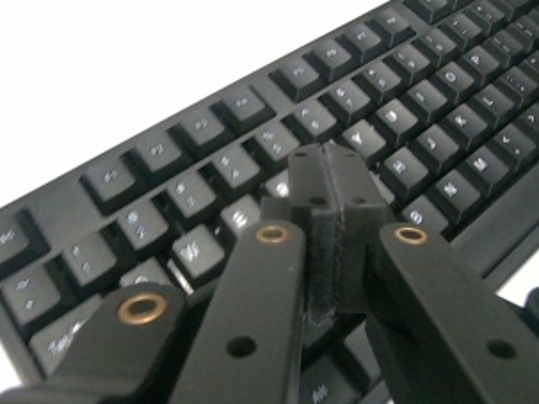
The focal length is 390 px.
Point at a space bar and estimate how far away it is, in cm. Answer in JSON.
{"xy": [488, 239], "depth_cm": 14.0}
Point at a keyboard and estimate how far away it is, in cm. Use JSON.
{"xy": [493, 98], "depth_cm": 16.6}
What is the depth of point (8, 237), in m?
0.122
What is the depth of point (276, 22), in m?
0.206
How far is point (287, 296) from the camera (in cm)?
6.3
